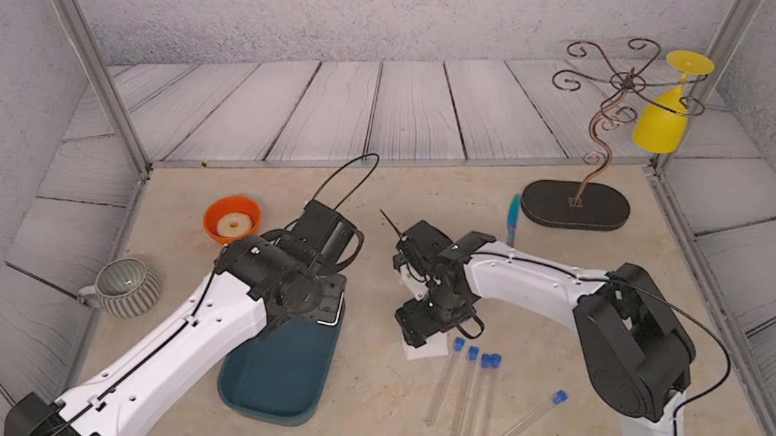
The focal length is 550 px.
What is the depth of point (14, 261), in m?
0.828
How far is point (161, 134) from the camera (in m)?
1.211
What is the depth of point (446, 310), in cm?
81.4
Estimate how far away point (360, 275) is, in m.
1.058
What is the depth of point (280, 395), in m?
0.888
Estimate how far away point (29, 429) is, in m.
0.412
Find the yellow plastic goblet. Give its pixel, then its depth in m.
(660, 126), 0.988 m
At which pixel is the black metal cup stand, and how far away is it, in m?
(625, 88), 0.919 m
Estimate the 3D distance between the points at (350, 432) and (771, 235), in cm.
78.4
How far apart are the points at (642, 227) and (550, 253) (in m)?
0.204
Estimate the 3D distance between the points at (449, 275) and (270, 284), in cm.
27.4
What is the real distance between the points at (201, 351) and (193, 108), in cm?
79.8
